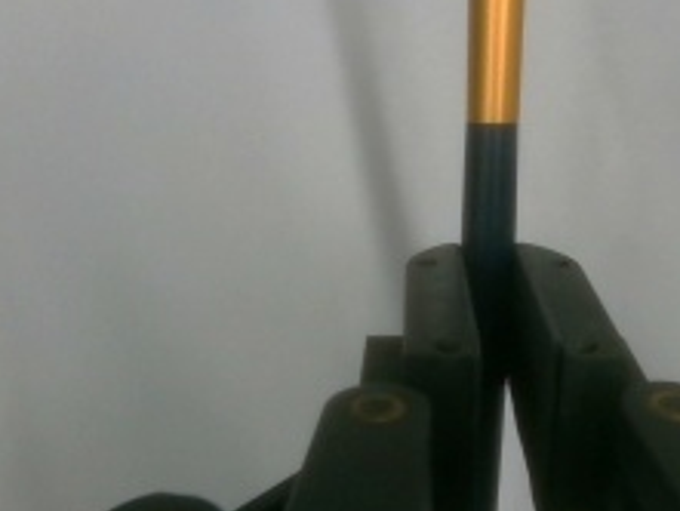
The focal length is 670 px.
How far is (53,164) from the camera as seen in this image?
0.533ft

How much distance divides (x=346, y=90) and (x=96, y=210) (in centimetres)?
6.3

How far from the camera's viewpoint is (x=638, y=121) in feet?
0.50

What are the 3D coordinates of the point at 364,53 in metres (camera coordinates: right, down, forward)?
(0.006, -0.048, 0.160)

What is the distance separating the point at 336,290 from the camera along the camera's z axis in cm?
15.5

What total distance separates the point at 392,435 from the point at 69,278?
0.12 metres

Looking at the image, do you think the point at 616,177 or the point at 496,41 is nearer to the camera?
the point at 496,41

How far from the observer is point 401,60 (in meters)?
0.16

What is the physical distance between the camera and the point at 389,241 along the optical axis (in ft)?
0.51

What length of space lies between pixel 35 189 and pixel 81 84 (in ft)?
0.09

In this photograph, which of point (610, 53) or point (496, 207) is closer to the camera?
point (496, 207)

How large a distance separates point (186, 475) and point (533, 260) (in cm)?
10.0

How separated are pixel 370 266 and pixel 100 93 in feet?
0.25

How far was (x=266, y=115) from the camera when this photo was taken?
0.16 m

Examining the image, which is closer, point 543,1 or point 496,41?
point 496,41

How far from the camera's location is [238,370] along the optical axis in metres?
0.15

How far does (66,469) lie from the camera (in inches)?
6.11

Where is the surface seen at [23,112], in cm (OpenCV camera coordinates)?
(-7.2, -3.3, 16.4)

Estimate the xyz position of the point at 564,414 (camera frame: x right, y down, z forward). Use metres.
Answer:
(0.025, 0.018, 0.072)

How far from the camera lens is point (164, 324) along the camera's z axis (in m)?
0.16

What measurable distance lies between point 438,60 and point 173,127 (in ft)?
0.21
